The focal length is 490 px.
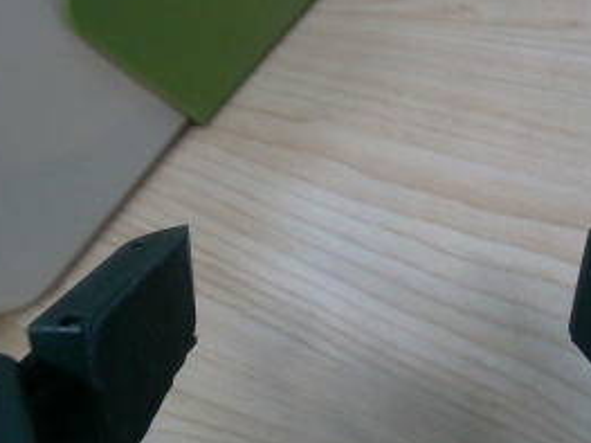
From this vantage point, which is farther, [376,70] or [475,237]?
[376,70]

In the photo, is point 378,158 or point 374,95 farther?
point 374,95

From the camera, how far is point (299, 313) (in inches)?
5.90

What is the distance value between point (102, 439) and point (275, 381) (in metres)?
0.077

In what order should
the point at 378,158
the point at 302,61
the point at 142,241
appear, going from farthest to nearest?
1. the point at 302,61
2. the point at 378,158
3. the point at 142,241

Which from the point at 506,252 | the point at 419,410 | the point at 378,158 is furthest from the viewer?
the point at 378,158

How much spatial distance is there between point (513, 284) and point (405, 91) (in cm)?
9.7

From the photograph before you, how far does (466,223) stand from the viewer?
6.19 inches

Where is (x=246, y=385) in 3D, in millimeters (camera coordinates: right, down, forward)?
(-14, 47, 139)

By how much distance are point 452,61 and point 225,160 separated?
0.106 m

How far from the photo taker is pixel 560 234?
0.148 metres

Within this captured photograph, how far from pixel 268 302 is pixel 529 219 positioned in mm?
88

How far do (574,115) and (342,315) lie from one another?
0.117 m

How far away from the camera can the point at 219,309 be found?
0.156 metres

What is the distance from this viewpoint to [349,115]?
199 millimetres

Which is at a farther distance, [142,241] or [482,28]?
[482,28]

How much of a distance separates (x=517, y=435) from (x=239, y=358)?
7.8 cm

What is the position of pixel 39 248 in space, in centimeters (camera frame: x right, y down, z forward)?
(-8.2, 0.9, 16.4)

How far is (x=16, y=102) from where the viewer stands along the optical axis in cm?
14.3

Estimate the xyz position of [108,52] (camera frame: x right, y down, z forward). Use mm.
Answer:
(-58, -52, 158)

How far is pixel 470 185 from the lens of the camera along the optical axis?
0.545 feet

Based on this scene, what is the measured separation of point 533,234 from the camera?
0.150 m

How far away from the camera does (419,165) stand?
17.6 centimetres
